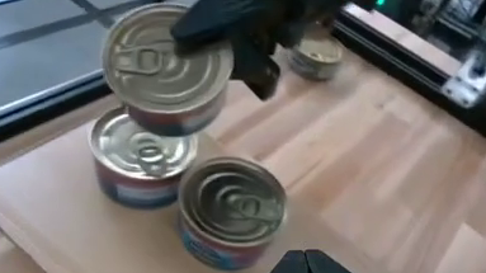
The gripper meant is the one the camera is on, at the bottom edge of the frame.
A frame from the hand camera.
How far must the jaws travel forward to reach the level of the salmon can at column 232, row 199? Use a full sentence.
The fingertips would draw even with the salmon can at column 232, row 199 after a forward move of 203 millimetres.

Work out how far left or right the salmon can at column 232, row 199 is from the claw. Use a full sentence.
Seen from the wrist camera, the salmon can at column 232, row 199 is offset from the fingertips by 40 millimetres to the left.

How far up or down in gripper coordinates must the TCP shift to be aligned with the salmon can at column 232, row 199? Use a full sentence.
The gripper's vertical error to the salmon can at column 232, row 199, expressed in its own frame, is 54 millimetres down.

